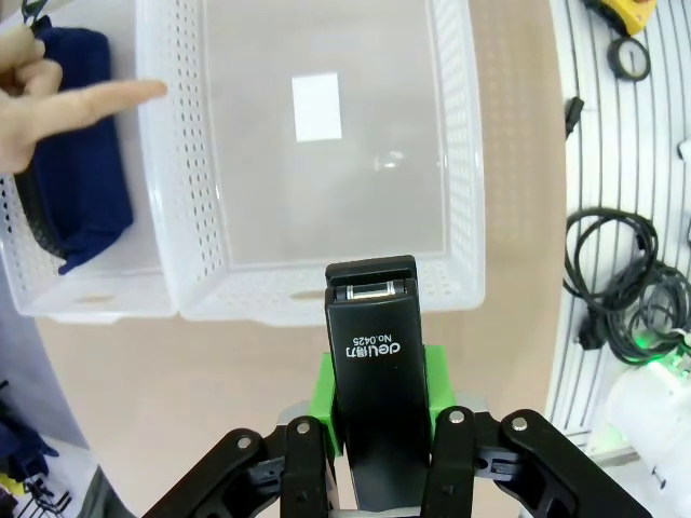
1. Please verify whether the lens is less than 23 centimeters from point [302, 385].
no
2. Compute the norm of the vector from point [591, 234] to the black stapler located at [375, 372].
44.1 centimeters
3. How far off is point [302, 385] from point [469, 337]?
16.4 centimeters
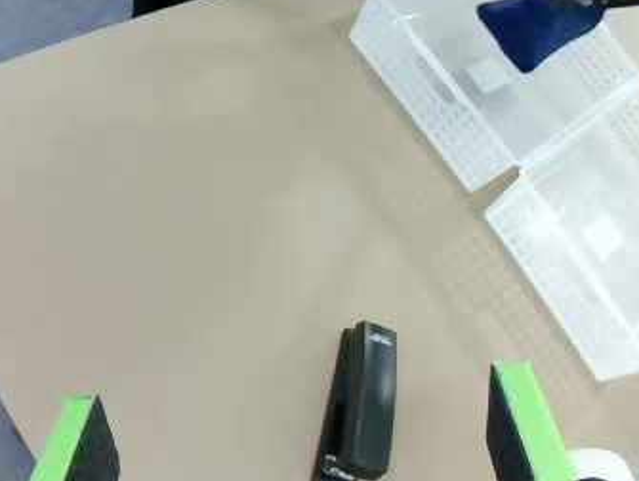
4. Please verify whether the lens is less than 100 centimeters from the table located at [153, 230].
yes
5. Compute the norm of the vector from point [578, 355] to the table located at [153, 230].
39.8 centimeters
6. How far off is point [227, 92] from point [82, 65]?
12.3 centimeters
